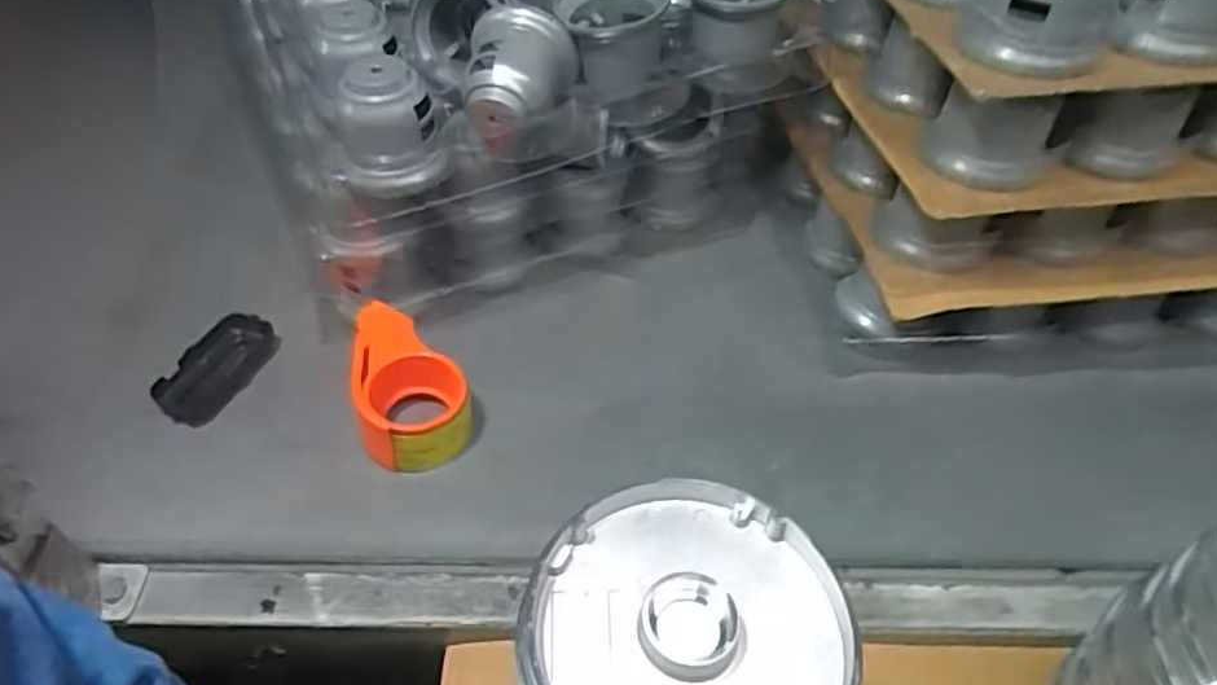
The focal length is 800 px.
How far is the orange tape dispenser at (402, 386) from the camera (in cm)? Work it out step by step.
Endpoints: (379, 300), (422, 472)
Real span ≈ 14.7 cm
Span in the image = sqrt((422 - 379)^2 + (472 - 300)^2) = 177 px
Distance from the camera = focal length * real span / span in the image = 800 * 14.7 / 177 = 66.4 cm
